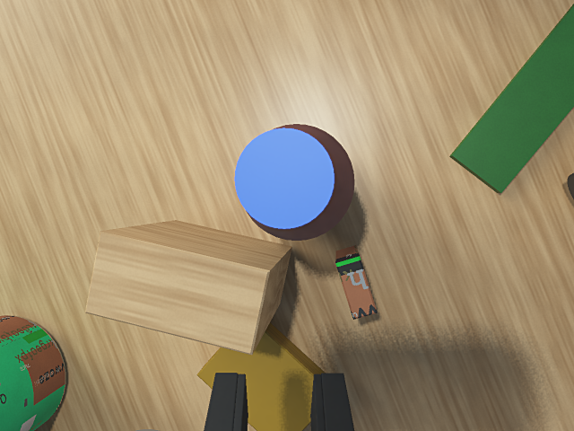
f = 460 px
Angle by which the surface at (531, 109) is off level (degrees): 0 degrees
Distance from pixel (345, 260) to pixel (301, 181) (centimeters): 8.7 centimeters
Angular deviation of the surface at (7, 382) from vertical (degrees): 0 degrees
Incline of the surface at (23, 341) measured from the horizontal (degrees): 90 degrees
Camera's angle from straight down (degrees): 7 degrees
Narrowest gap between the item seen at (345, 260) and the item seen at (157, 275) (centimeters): 2.5 centimeters
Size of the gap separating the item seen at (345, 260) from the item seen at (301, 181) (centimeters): 1.7 centimeters
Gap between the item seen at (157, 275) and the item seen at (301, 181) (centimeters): 1.3 centimeters
